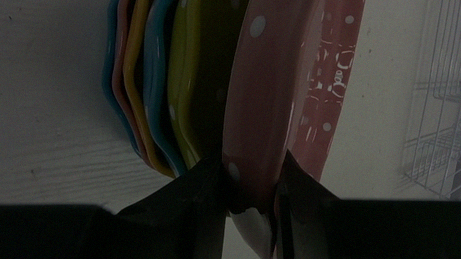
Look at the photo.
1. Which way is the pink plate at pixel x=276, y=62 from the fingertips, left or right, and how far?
Right 1.0 cm.
